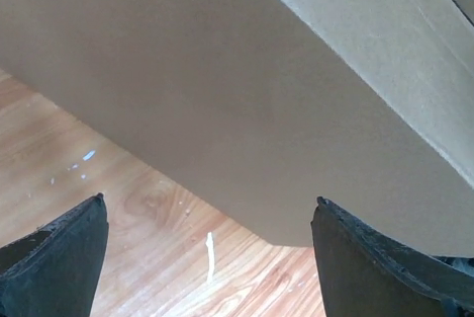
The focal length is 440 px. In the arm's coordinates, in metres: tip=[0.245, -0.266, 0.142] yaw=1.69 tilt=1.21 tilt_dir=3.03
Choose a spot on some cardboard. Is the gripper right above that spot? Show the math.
Cardboard: pixel (246, 36)
Where the gripper would land: (93, 230)
Error right in the picture: about -0.005 m (measured in the arm's xy plane; from this camera angle, the point appears right of the landing spot)
Error up in the picture: about 0.049 m
Picture right, in the arm's axes = (cos(yaw), sin(yaw)) = (cos(1.69), sin(1.69)) = (-0.119, 0.993)
Picture up, in the arm's axes = (-sin(yaw), cos(yaw)) = (-0.993, -0.119)
Move = error right * picture right + error up * picture up = -0.005 * (-0.119, 0.993) + 0.049 * (-0.993, -0.119) = (-0.048, -0.011) m
Target = tip + move = (0.245, -0.266) + (-0.048, -0.011) = (0.197, -0.277) m
Distance to move = sqrt((-0.048)^2 + (-0.011)^2) = 0.049 m
Lined up (within 0.02 m)? 0.049 >= 0.02, so no
